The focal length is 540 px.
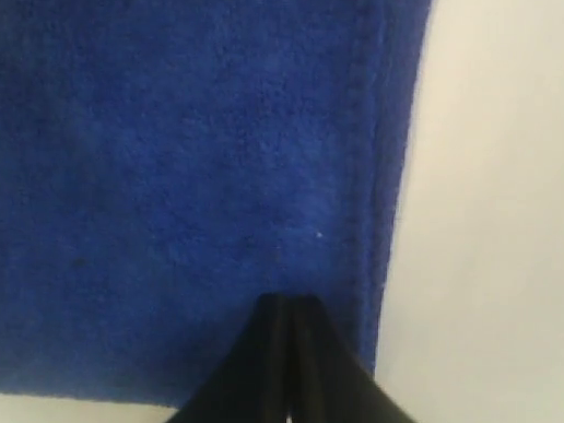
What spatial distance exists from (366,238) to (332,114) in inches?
1.10

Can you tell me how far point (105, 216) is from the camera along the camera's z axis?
0.385 feet

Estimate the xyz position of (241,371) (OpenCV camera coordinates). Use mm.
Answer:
(-6, 25, 86)

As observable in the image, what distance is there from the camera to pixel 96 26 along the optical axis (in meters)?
0.107

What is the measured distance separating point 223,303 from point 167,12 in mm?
62

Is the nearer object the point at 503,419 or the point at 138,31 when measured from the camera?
the point at 138,31

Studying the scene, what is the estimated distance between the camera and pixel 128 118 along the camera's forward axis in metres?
0.112

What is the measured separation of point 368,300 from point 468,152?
39 mm

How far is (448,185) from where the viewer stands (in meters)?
0.120

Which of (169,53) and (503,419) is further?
(503,419)

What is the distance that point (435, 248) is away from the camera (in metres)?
0.123

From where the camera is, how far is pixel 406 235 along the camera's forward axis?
122 millimetres

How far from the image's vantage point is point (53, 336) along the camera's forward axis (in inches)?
4.88

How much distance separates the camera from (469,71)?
11.6 centimetres

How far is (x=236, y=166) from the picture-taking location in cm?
11.4

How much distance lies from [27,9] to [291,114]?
0.055m

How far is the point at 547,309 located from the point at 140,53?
0.348 feet

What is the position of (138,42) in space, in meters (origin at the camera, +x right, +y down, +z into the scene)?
(-0.029, -0.034, 0.108)

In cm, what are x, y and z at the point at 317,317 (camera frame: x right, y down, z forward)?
(0.7, 2.0, 10.4)

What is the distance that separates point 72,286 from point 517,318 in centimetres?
10.1
